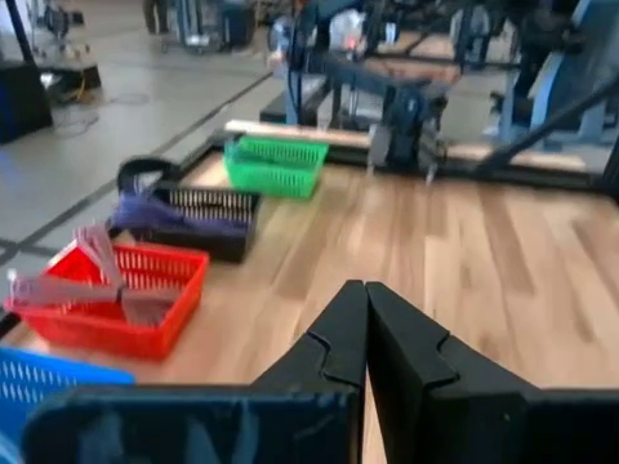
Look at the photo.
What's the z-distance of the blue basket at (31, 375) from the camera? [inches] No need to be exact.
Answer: Close to 13 in.
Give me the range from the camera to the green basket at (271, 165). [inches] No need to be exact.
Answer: I'd say 26 in.
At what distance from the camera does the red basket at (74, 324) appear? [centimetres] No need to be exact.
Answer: Roughly 36 cm.
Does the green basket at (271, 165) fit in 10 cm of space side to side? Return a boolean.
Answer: false
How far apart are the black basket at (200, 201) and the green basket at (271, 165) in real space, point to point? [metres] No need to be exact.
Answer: Best guess: 0.13 m.
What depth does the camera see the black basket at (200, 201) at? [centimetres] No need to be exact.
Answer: About 58 cm.
